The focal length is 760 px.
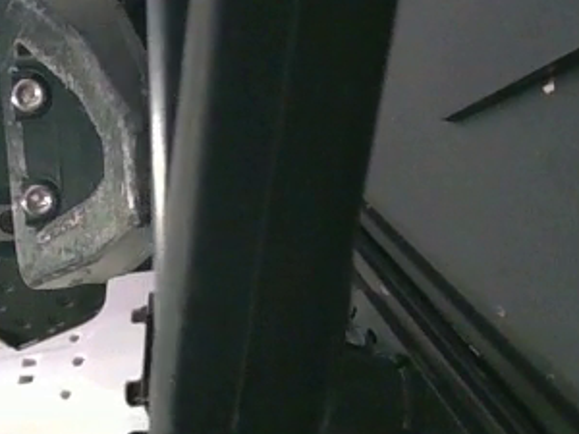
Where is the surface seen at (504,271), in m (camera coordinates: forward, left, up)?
(0.391, -0.106, -0.027)

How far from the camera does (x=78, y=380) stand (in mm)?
368

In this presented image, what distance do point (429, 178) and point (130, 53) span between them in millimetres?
379

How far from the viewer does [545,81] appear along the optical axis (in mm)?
393

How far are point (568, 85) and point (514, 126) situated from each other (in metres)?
0.040

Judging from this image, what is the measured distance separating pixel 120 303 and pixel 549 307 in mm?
208

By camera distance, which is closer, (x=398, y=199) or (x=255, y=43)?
(x=255, y=43)

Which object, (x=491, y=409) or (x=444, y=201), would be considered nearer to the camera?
(x=491, y=409)

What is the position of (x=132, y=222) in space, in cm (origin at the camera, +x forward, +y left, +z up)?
(11.4, 2.4, -0.1)

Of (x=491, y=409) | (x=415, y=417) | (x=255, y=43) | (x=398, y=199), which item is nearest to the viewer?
(x=255, y=43)

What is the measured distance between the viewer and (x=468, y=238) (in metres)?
0.427

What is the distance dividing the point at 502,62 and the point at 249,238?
39.9 centimetres

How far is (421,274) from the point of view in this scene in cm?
46.6

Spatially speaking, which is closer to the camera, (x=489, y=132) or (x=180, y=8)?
(x=180, y=8)

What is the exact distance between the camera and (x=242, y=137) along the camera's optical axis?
5.9 cm

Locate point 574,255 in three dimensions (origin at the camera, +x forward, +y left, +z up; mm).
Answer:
(345, -123, -17)

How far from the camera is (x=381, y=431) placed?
1.314 ft

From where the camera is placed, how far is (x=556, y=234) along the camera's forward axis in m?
0.359

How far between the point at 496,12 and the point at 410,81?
0.100 m

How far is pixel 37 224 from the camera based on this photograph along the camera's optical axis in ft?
0.474

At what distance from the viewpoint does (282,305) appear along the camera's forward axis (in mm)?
64

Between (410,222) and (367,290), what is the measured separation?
0.180 feet

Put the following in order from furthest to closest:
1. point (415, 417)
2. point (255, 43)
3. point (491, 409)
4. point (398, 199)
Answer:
point (398, 199) > point (415, 417) > point (491, 409) > point (255, 43)
